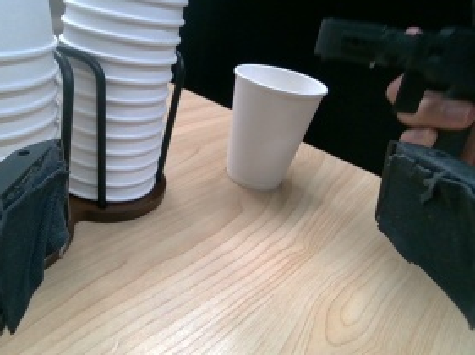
**Teleop here, how wide is the cup at (279, 95) so I can set the jaws?
(A) 7 cm (B) 5 cm (C) 10 cm (D) 3 cm**
A

**wondering how long the cup at (279, 95) is
(A) 12 cm (B) 43 cm (C) 23 cm**
A

**Depth estimate for the cup at (279, 95), please.
(A) 31 cm (B) 57 cm**
A

